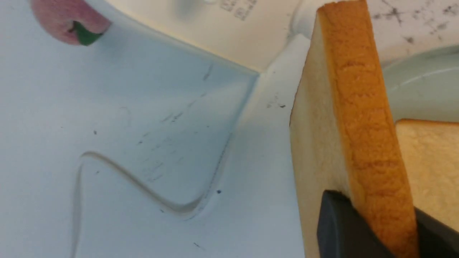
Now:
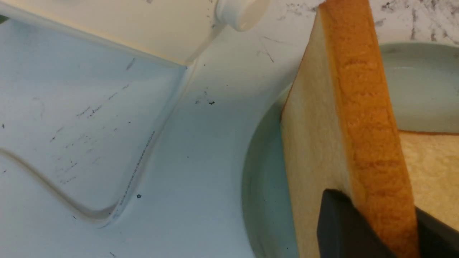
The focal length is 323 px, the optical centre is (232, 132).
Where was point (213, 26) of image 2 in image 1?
[287, 37]
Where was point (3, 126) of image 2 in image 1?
[94, 132]
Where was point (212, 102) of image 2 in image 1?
[283, 106]
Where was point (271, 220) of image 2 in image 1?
hidden
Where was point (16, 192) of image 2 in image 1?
[108, 190]
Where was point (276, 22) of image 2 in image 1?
hidden
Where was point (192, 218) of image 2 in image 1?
[268, 210]
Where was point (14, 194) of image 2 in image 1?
[107, 192]
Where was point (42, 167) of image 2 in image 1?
[131, 167]
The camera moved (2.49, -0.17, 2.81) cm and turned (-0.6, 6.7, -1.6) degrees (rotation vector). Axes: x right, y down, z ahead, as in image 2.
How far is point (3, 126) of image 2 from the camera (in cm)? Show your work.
In image 1: (94, 132)
Lens distortion: small
With the camera's turn undone = (94, 132) rotated by (0.6, -6.7, 1.6) degrees = (47, 124)
Disparity in x = 47 - 3 = 44 px
Pixels from centre = 47 - 232 = -185 px
Depth = (focal length · move right - pixels from centre · move ahead) / disparity = (323 · 2.49 - (-185) · 2.81) / 44 = (804.27 - (-519.85)) / 44 = 1324.12 / 44 = 30.1 cm
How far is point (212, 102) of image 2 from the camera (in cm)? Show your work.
In image 1: (283, 106)
Lens distortion: small
With the camera's turn undone = (283, 106) rotated by (0.6, -6.7, 1.6) degrees = (246, 104)
Disparity in x = 246 - 212 = 34 px
Pixels from centre = 246 - 232 = 14 px
Depth = (focal length · move right - pixels from centre · move ahead) / disparity = (323 · 2.49 - 14 · 2.81) / 34 = (804.27 - 39.34) / 34 = 764.93 / 34 = 22.5 cm
